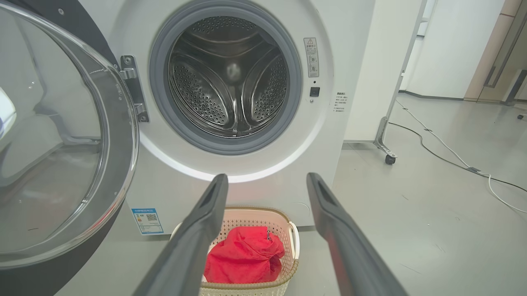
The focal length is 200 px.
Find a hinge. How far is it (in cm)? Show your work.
Location: (129, 73)
Edges: (124, 55), (140, 121)
Span in pixels = √((140 - 124)² + (121 - 55)²) = 68 px
Real span ≈ 13.5 cm
Distance = focal length · real span / span in pixels = 200 · 13.5 / 68 = 39.7 cm
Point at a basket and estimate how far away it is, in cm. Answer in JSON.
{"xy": [240, 216], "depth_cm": 57.2}
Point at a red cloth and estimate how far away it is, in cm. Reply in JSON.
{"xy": [244, 257], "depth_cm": 48.4}
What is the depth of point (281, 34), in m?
0.392
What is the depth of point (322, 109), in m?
0.474
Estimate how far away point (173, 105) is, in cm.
45.6
